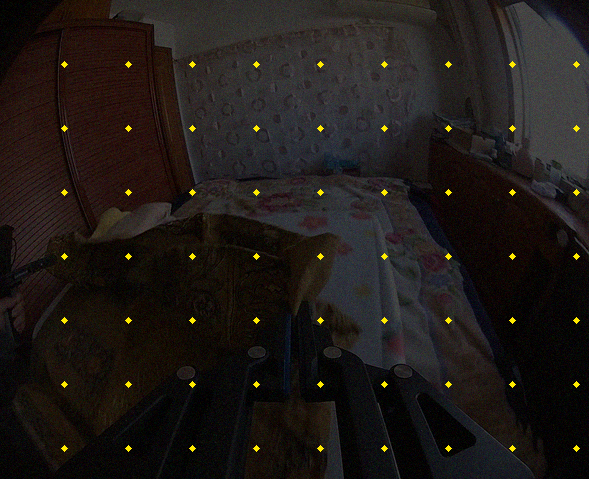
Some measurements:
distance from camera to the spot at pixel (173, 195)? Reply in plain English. Maybe 1.35 m.
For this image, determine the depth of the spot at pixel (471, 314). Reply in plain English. 0.45 m or so.
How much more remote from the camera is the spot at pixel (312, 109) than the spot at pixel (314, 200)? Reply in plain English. About 0.56 m further away.
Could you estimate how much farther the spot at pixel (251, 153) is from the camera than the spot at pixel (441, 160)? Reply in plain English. By about 0.54 m.
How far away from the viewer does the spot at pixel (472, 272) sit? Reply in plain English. About 1.13 m.
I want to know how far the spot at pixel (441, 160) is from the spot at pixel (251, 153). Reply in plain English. It comes to 1.74 m.
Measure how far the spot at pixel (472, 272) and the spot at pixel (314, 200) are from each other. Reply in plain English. They're about 1.12 m apart.
